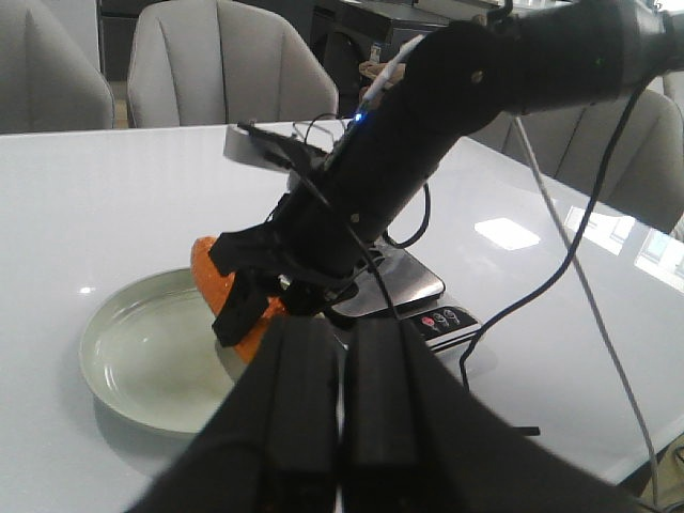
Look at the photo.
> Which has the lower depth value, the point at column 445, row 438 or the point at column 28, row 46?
point at column 445, row 438
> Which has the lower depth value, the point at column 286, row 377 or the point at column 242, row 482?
point at column 242, row 482
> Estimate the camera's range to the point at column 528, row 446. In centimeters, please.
7.0
